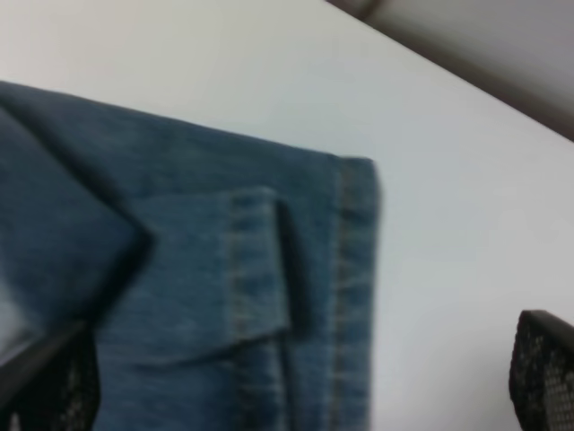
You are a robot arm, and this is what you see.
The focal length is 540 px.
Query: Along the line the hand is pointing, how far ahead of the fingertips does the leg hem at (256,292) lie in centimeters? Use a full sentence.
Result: Depth-wise, along the approach, the leg hem at (256,292) lies in front of the fingers by 7.6 centimeters.
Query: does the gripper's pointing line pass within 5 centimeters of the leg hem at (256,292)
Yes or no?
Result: Yes.
